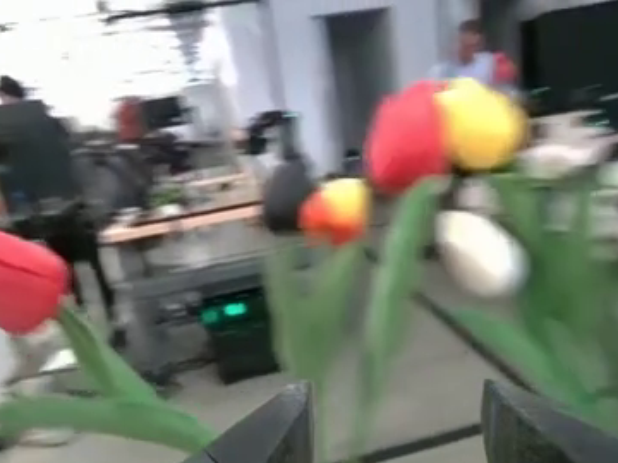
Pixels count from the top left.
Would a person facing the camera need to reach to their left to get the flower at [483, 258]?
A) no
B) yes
B
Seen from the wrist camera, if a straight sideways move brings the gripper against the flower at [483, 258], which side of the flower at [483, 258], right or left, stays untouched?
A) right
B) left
A
